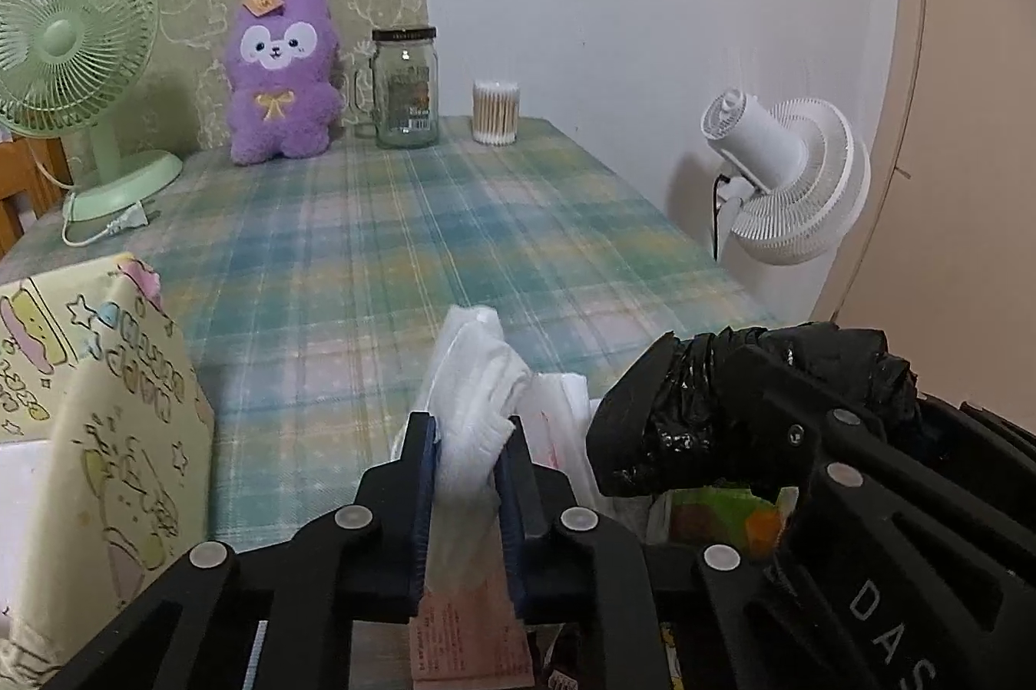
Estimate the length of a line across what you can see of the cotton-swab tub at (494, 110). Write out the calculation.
Physical span ~ 5.6 cm
Opposite edges: (471, 112), (519, 114)
Apparent span = sqrt((519 - 471)**2 + (114 - 112)**2) = 48 px
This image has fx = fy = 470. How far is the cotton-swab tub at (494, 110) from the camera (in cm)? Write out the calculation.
Depth = focal length * physical span / apparent span = 470 * 5.6 / 48 = 54.8 cm
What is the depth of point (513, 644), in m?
0.126
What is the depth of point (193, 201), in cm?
42.1
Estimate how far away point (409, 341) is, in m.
0.260
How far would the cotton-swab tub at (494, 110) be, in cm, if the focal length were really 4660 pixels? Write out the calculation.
Depth = focal length * physical span / apparent span = 4660 * 5.6 / 48 = 543.7 cm
